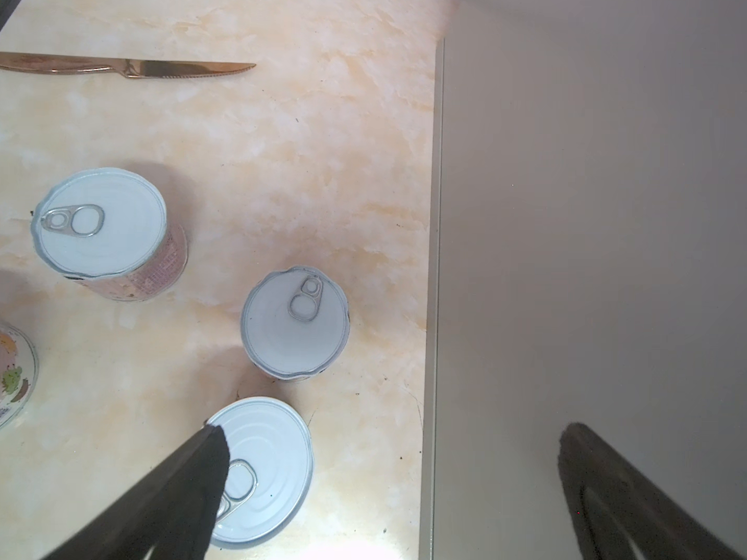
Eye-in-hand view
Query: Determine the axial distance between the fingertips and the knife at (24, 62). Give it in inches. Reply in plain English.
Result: Moving straight along its axis, the tool tip reaches the level of the knife at (24, 62) after 11.1 in.
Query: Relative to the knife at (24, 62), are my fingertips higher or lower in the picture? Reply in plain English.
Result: The fingertips are lower in the picture.
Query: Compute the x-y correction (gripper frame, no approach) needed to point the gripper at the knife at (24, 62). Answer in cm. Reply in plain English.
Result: In the gripper's own frame, pointing the fingers straight at the knife at (24, 62) calls for a shift of 31.4 cm to the left and 8.6 cm up.
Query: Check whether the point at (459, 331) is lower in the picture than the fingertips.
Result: No.
